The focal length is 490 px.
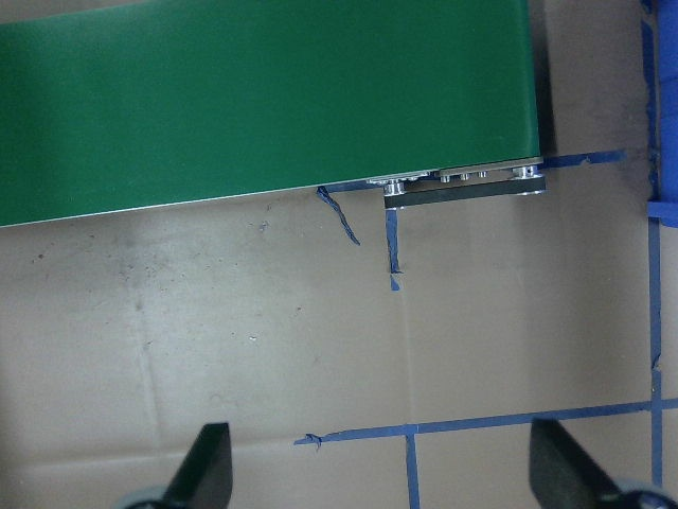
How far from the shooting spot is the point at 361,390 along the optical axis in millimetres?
470

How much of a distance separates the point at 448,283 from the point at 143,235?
0.936ft

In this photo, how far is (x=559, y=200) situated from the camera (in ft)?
1.453

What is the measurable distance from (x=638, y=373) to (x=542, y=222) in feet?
0.568

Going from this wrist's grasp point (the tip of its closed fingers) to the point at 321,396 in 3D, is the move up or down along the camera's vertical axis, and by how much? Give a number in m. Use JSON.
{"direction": "down", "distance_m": 0.076}

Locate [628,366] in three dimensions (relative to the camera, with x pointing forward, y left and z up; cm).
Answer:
(46.2, -27.2, -10.4)

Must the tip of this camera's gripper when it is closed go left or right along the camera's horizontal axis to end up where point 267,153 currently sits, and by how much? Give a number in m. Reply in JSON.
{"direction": "left", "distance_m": 0.068}

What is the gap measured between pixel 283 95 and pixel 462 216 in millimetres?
191

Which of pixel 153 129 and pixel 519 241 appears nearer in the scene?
pixel 153 129

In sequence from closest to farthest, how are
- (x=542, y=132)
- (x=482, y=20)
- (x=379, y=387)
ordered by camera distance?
(x=482, y=20) < (x=542, y=132) < (x=379, y=387)

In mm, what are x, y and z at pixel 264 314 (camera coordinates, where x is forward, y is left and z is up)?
(462, 71, -55)

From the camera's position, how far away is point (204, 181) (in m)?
0.378

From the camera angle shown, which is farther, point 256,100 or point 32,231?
point 32,231

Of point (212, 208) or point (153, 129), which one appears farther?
point (212, 208)

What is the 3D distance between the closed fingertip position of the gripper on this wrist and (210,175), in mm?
272

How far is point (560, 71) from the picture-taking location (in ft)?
1.398

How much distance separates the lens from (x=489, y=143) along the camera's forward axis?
1.216 feet

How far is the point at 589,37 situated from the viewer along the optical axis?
422 millimetres

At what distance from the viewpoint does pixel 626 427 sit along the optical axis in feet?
1.546

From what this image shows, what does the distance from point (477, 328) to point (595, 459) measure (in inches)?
6.99

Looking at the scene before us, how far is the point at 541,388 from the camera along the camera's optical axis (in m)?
0.467

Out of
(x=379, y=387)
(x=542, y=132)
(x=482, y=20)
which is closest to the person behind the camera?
(x=482, y=20)

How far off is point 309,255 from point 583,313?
0.851 ft

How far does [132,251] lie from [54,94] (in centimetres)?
14.7

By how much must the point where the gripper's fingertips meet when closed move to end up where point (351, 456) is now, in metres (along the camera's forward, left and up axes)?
(0.319, 0.002, -0.137)

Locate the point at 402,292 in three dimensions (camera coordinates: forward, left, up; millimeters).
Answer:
(457, -57, -33)

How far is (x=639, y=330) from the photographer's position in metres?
0.458
